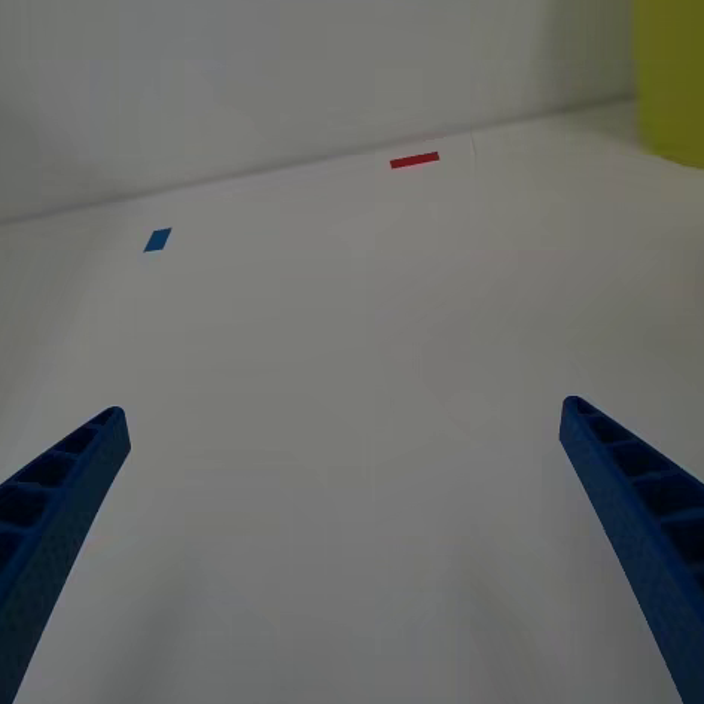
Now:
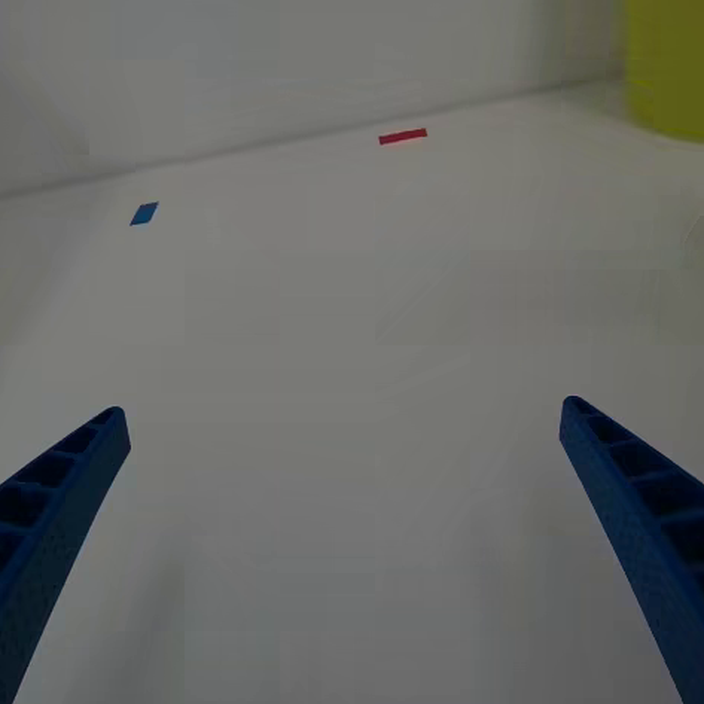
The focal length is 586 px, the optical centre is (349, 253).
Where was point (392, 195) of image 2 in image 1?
[404, 223]
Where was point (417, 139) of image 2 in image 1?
[429, 162]
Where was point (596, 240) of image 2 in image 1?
[610, 272]
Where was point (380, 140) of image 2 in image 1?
[391, 164]
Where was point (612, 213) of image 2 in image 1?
[626, 244]
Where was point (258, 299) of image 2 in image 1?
[272, 332]
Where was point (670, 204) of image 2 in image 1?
[684, 235]
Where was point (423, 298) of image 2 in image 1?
[438, 332]
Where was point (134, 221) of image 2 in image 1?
[148, 247]
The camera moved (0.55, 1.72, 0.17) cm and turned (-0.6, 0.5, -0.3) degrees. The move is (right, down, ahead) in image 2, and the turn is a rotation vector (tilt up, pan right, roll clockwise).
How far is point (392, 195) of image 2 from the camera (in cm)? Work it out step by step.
In image 1: (404, 223)
Lens distortion: small
Corrected for the turn = (404, 223) rotated by (0.6, -0.5, 0.3) degrees = (399, 217)
Parallax in y = 217 − 195 = 22 px
Pixels from centre = 217 − 253 = -36 px
Depth = (focal length × move down − pixels from centre × move ahead) ÷ parallax = (586 × 1.72 − (-36) × 0.17) ÷ 22 = (1007.92 − (-6.12)) ÷ 22 = 1014.04 ÷ 22 = 46.1 cm
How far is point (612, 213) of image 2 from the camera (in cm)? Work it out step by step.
In image 1: (626, 244)
Lens distortion: small
Corrected for the turn = (626, 244) rotated by (0.6, -0.5, 0.3) degrees = (620, 239)
Parallax in y = 239 − 213 = 26 px
Pixels from centre = 239 − 253 = -14 px
Depth = (focal length × move down − pixels from centre × move ahead) ÷ parallax = (586 × 1.72 − (-14) × 0.17) ÷ 26 = (1007.92 − (-2.38)) ÷ 26 = 1010.3 ÷ 26 = 38.9 cm
